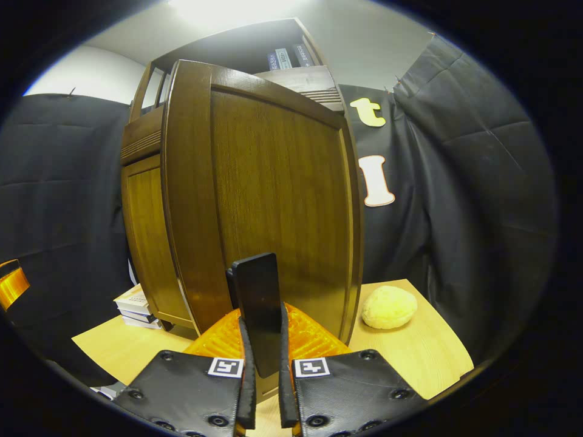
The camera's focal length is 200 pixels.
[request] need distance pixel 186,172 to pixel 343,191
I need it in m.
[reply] 0.228
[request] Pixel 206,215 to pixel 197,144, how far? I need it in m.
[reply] 0.068
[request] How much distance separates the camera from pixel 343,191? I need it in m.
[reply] 0.292
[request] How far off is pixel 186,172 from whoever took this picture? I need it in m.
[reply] 0.129
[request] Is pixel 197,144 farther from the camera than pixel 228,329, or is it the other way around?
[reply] pixel 197,144
